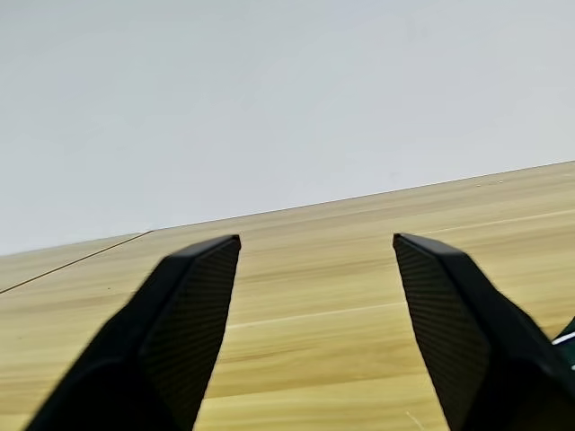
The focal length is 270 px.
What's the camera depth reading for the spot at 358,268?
347 mm

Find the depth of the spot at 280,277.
351 mm

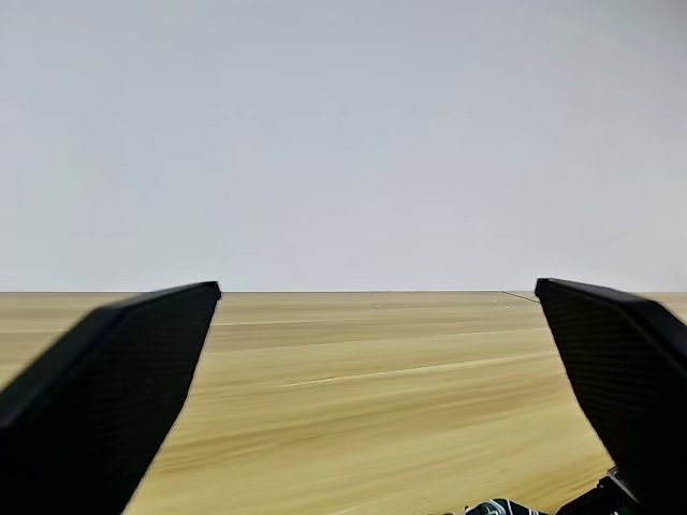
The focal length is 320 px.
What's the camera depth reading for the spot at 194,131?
542 mm

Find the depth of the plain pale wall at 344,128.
627 mm

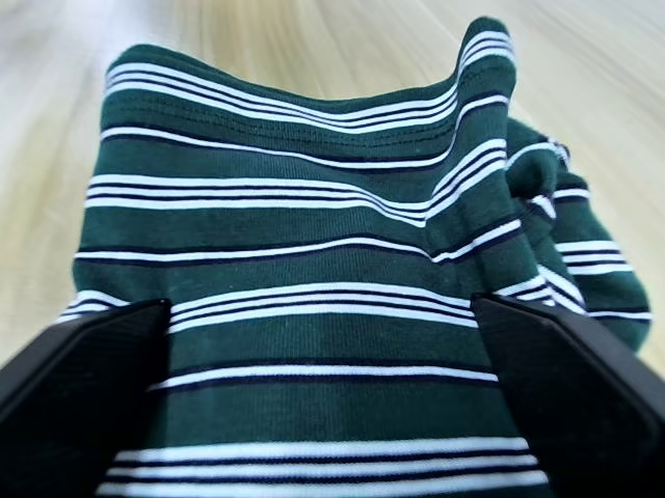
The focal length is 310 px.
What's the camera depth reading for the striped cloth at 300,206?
109 mm

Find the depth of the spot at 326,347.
80 mm

